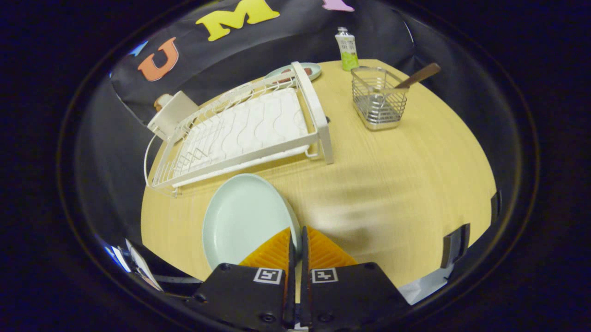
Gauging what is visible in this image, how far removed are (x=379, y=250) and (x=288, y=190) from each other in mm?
164

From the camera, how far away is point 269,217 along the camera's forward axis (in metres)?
0.175

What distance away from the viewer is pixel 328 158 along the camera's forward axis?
0.214m

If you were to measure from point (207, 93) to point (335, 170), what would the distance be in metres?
0.780

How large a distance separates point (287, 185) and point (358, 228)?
0.125 m

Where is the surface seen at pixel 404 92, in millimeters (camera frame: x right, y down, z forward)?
(160, -136, 153)

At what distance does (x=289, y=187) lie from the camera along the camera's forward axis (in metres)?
0.223

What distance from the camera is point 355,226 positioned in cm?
16.7

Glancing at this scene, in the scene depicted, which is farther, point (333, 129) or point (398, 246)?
point (333, 129)

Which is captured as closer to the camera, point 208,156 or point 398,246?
point 398,246

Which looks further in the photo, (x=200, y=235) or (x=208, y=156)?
(x=208, y=156)

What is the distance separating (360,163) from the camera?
21.6 centimetres

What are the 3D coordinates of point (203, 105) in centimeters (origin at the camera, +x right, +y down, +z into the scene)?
(-49.6, -38.2, 57.4)

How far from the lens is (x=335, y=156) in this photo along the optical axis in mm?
233

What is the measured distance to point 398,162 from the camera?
0.196 m

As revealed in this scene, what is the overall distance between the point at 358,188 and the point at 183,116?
609mm

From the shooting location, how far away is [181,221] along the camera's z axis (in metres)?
0.244

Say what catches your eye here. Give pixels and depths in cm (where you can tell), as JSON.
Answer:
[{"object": "plate", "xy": [244, 216], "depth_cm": 19.6}, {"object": "dish rack", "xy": [318, 120]}]
